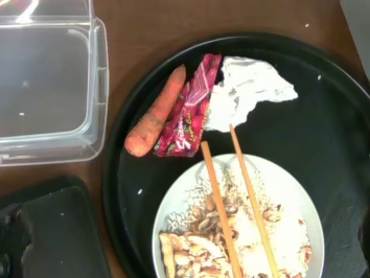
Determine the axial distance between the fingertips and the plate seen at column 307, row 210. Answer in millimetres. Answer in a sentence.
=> The plate seen at column 307, row 210 is 221 millimeters ahead.
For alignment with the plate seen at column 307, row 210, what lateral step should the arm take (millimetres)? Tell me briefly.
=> 125 millimeters right, more or less.
